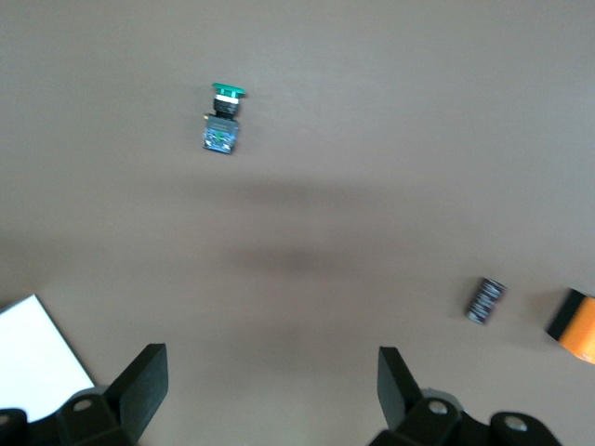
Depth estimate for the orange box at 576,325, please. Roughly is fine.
49 cm

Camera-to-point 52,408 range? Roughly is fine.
48 cm

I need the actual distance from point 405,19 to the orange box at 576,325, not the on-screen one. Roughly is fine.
46 cm

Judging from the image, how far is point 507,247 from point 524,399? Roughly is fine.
26 cm

